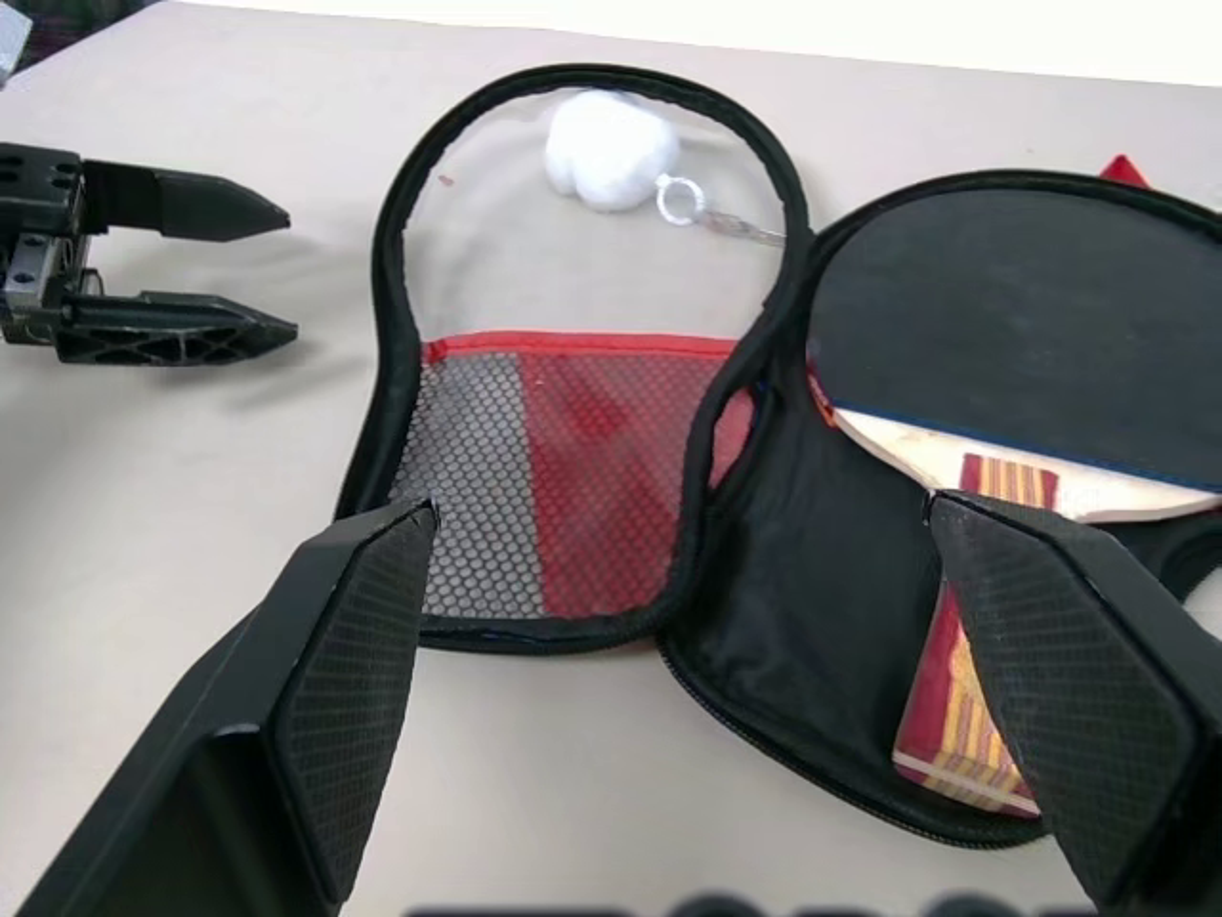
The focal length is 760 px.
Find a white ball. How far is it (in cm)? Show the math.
Position in the image: (608, 151)
Edge pixels: (552, 124), (658, 177)
Span in the image = sqrt((658 - 552)^2 + (177 - 124)^2) = 119 px
Real span: about 5.6 cm
Distance = focal length * real span / span in the image = 760 * 5.6 / 119 = 35.8 cm
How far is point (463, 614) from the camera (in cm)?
23.0
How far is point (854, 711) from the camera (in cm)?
20.1
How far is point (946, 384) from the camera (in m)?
0.262
